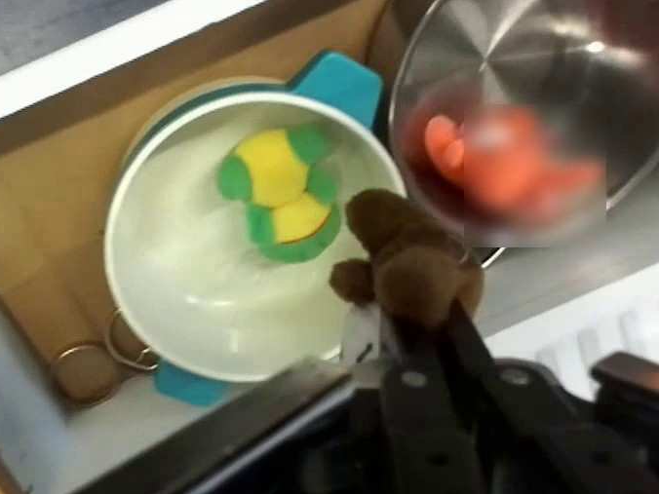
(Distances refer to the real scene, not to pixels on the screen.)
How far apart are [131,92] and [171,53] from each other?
2.4 cm

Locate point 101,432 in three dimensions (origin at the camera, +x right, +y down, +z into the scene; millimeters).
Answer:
(-107, 87, 332)

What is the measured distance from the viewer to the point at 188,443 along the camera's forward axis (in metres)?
0.104

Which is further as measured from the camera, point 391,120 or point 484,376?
point 391,120

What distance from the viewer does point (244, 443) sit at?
0.340ft

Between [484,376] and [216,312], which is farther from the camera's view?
[216,312]

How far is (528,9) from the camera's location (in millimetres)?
311

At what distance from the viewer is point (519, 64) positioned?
0.335 metres

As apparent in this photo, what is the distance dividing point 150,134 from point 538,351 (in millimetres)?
176

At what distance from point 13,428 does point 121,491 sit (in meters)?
0.234

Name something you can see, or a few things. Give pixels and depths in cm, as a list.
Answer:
- white-and-teal pot (209, 335): 30.5 cm
- steel pot (627, 9): 29.9 cm
- brown plushy (419, 276): 15.5 cm

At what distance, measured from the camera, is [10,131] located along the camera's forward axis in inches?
12.02

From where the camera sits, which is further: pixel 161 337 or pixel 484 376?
pixel 161 337

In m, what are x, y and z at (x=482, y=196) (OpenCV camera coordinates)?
(0.066, -0.022, 0.314)

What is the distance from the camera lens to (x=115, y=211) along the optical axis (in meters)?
0.265

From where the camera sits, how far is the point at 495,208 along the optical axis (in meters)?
0.313

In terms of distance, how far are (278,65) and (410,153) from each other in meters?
0.073

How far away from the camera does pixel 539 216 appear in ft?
1.022
